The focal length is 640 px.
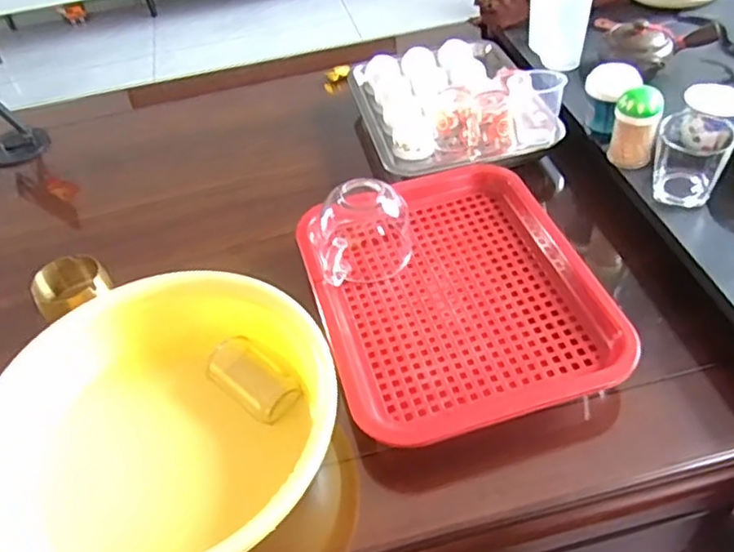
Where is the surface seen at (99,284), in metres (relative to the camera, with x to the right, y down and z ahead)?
(-0.288, 0.009, 0.693)

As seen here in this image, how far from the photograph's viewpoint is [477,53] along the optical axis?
93.1 cm

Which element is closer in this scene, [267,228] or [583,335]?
[583,335]

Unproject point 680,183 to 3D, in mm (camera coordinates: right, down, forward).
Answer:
(346, -102, 710)

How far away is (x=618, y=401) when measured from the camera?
635 mm

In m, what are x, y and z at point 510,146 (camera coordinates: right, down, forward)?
(0.183, -0.164, 0.815)

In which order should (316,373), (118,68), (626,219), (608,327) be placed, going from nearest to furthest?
(316,373) < (608,327) < (626,219) < (118,68)

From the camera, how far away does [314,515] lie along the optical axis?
624 millimetres

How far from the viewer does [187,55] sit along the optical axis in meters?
2.25

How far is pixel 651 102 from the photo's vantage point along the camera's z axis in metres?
0.69

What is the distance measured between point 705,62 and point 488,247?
0.46 meters

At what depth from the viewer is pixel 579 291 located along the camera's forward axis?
647mm

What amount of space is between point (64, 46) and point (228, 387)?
2211 mm

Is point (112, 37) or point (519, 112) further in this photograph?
point (112, 37)

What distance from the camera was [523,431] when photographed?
2.132 ft

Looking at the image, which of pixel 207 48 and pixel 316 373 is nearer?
pixel 316 373

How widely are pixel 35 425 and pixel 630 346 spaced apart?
522 millimetres

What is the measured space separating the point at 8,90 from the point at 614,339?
2.31 meters

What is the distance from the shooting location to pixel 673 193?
707 mm

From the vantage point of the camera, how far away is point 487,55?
3.141 feet

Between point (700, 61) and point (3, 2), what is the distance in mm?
2094

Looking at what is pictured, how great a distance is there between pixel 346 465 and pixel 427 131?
43.4cm

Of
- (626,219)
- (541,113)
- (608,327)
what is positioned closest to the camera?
(608,327)
